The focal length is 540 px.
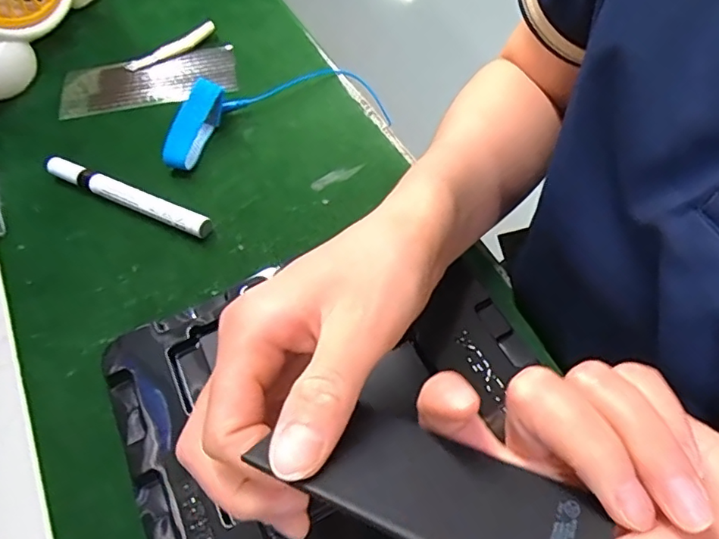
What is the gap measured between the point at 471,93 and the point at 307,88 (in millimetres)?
160

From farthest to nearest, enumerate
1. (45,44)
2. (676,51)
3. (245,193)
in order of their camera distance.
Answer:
(45,44) → (245,193) → (676,51)

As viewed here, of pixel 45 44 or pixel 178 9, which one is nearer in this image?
pixel 45 44

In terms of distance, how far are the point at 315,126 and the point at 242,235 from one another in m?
0.117

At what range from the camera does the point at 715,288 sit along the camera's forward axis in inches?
7.45

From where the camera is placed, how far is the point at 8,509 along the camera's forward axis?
291 mm

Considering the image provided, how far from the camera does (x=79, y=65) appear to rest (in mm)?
489

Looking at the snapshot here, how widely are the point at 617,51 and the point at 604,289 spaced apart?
0.336 feet

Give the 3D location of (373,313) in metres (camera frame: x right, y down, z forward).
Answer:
(0.005, 0.016, 0.193)

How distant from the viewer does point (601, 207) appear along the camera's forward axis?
23.4cm

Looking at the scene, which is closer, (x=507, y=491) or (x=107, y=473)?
(x=507, y=491)

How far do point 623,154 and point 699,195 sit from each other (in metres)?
0.035

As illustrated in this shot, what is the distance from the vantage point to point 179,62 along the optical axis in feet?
1.601

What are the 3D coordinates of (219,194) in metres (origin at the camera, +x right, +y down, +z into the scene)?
(-0.104, -0.055, 0.404)

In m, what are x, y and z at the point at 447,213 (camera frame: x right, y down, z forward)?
(0.039, -0.025, 0.243)

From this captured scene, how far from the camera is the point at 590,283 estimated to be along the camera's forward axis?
25.6 centimetres

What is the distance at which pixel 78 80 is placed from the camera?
18.94 inches

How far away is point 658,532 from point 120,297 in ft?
1.073

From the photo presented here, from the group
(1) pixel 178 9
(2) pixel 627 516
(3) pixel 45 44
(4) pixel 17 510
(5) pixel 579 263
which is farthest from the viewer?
(1) pixel 178 9

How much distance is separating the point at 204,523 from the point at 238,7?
46.4 centimetres

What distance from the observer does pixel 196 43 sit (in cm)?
49.7

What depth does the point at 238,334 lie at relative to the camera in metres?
0.190
